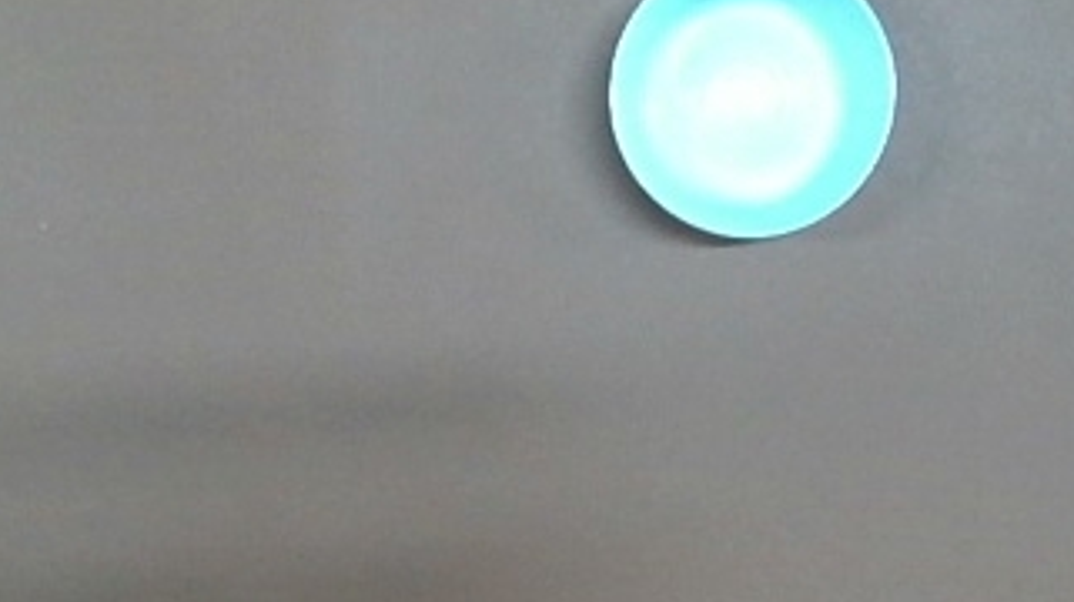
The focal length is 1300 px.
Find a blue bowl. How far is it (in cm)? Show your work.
Location: (754, 81)
Edge pixels: (628, 30), (879, 156)
Apparent span = sqrt((879 - 628)^2 + (156 - 30)^2) = 281 px
Physical span: about 12.3 cm
Depth = focal length * physical span / apparent span = 1300 * 12.3 / 281 = 56.9 cm
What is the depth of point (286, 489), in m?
0.617
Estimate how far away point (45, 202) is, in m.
0.598
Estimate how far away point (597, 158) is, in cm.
59.0
